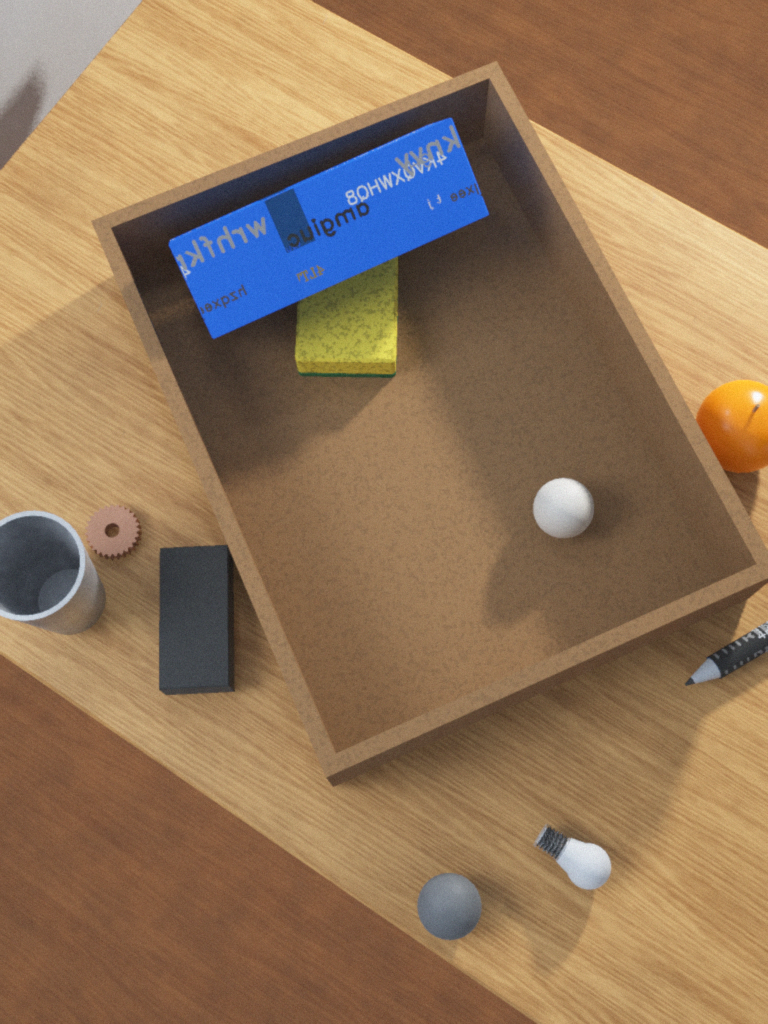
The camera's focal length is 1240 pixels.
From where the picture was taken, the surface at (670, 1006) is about 752 millimetres away.
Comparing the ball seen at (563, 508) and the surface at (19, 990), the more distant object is the surface at (19, 990).
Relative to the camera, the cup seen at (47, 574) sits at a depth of 827 millimetres.
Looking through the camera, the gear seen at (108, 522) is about 837 millimetres away.
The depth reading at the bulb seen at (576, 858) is 755 millimetres.
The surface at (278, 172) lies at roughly 852 millimetres from the camera.
